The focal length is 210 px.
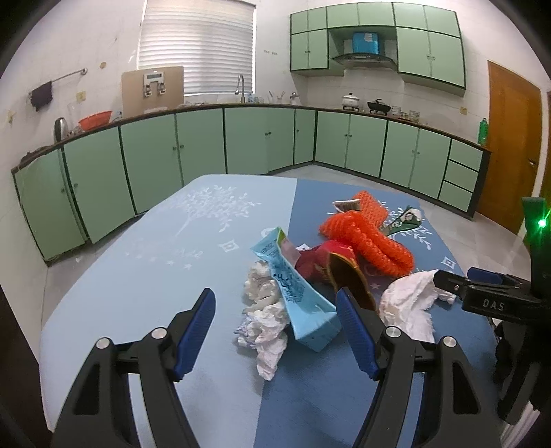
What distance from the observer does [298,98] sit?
2.618 m

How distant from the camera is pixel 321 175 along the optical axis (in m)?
2.239

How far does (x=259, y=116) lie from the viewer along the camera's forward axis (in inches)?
69.24

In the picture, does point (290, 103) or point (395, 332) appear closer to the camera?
point (395, 332)

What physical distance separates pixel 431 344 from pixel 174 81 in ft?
6.410

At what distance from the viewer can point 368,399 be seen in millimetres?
115

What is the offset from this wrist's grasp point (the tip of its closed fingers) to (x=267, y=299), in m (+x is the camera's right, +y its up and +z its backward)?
(-0.007, -0.021, -0.045)

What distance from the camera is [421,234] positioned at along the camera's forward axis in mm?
317

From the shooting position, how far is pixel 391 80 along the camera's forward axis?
71.23 inches

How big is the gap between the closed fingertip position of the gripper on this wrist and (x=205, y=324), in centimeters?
5.2

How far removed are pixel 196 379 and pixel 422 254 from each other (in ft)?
1.099

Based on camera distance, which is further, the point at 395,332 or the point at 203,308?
the point at 203,308

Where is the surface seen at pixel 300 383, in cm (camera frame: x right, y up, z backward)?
(1.9, -11.6, -13.5)

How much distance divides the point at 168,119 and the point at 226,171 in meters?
0.706

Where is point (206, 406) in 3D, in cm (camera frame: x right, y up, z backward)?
(-5.2, -12.9, -11.3)

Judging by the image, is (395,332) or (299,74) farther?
(299,74)

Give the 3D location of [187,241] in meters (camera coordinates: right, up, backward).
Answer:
(-0.129, -0.010, -0.292)

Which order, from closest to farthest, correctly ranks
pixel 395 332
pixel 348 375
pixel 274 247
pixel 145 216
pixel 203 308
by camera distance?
1. pixel 395 332
2. pixel 203 308
3. pixel 348 375
4. pixel 274 247
5. pixel 145 216

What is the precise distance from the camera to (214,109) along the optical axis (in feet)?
4.647

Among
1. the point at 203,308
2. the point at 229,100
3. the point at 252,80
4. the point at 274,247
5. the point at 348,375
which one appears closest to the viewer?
the point at 203,308

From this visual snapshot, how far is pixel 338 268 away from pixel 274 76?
2.930 m

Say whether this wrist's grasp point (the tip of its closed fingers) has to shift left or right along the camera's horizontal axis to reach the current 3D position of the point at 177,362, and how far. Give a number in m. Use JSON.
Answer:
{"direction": "left", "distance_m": 0.035}

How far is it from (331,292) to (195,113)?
162.8cm

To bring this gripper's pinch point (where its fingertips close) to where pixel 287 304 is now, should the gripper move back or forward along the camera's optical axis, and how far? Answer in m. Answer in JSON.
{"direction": "forward", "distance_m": 0.025}

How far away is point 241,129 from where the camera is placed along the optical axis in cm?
169.0

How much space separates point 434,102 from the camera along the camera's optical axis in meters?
1.574

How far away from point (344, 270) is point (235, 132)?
181.2 cm
